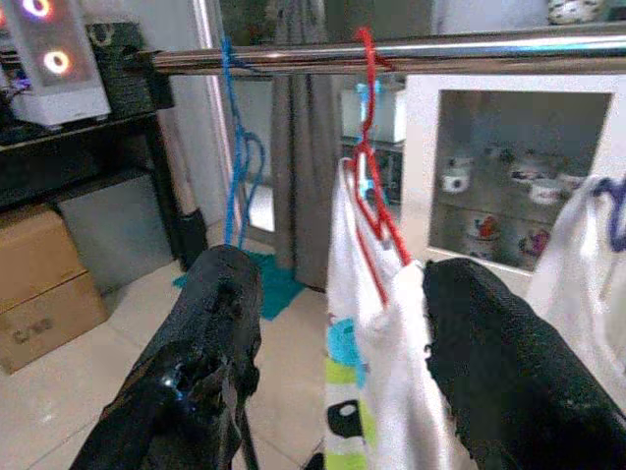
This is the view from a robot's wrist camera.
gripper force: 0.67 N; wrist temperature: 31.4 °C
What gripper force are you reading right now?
The gripper force reads 0.67 N.

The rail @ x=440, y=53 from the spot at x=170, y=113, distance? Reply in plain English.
The spot at x=170, y=113 lies at a distance from the rail @ x=440, y=53 of about 32.5 cm.

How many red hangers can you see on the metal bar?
One red hanger

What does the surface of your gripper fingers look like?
They look black and wrinkled, with some shiny patches.

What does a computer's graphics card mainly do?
It processes and renders the images shown on the screen.

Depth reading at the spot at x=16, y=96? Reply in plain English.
From the lens, the spot at x=16, y=96 is about 116.8 cm away.

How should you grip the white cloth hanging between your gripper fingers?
Gently, without snagging the fabric

